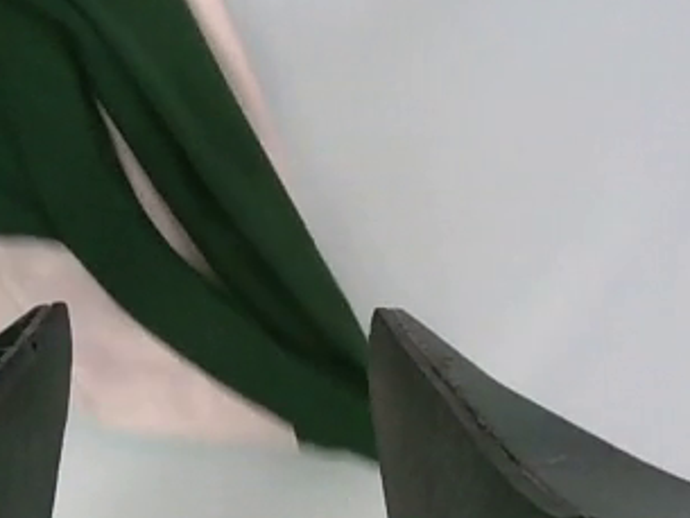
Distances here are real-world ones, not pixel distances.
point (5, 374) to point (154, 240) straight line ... 21 centimeters
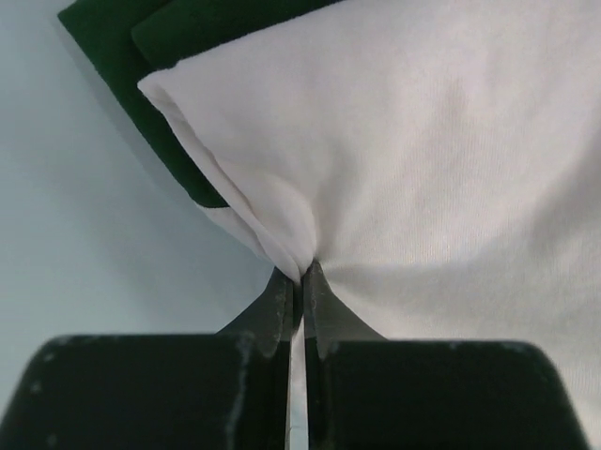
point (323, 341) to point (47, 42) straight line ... 15 centimeters
